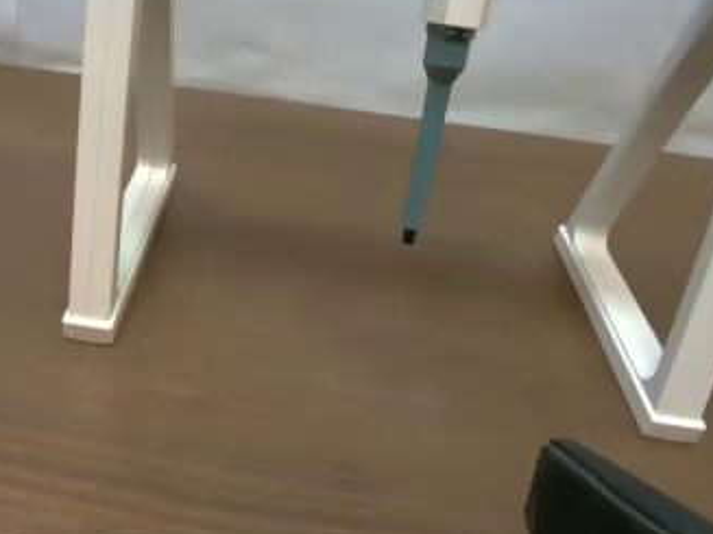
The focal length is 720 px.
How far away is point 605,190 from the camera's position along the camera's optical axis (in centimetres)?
47.1

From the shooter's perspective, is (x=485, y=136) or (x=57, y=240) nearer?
(x=57, y=240)

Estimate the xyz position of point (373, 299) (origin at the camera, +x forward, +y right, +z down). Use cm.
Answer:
(41.7, 0.8, 1.8)

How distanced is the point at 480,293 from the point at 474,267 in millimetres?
28

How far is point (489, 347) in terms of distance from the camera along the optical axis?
1.327 ft

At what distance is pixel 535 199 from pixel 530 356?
182mm

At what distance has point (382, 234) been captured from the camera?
0.474m

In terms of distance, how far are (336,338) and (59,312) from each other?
145mm

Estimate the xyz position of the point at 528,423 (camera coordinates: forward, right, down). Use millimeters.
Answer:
(363, 79, 74)

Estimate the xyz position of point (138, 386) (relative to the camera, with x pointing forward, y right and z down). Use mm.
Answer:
(325, -102, 56)

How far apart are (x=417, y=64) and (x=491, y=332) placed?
0.970 feet

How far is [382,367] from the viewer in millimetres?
373

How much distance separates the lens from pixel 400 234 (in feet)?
1.570

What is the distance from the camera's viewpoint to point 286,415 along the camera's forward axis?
0.333 metres

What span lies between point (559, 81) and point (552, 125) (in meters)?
0.040

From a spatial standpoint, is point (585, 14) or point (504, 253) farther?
point (585, 14)

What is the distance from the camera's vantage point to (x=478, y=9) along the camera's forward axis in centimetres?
27.7

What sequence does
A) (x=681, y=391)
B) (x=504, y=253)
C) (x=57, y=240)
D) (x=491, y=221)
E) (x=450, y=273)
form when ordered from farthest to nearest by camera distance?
(x=491, y=221)
(x=504, y=253)
(x=450, y=273)
(x=57, y=240)
(x=681, y=391)

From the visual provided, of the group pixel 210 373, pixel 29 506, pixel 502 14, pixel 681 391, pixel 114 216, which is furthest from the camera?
pixel 502 14

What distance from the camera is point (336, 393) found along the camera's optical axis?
1.154ft

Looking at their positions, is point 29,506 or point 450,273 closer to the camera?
point 29,506

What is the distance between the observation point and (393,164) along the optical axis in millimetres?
558

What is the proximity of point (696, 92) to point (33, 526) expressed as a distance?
1.225 ft
